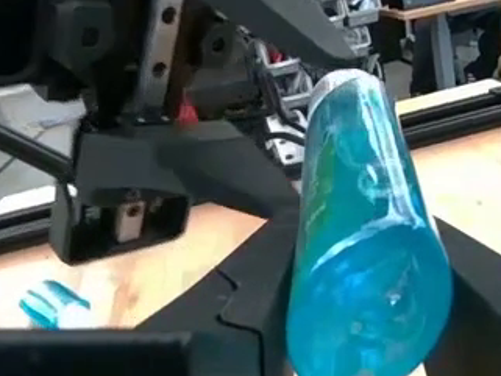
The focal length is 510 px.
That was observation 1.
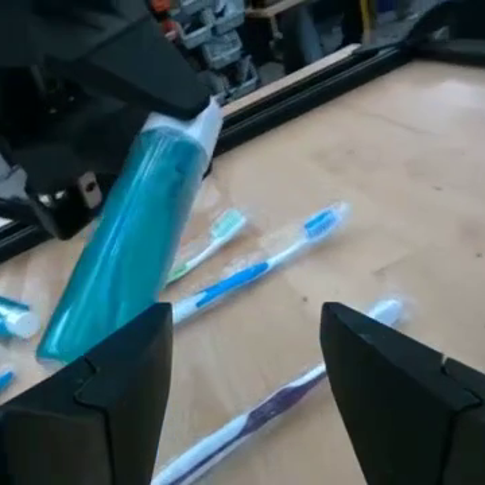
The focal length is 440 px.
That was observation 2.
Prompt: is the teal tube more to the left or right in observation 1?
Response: Right

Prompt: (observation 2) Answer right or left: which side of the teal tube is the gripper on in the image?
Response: Right

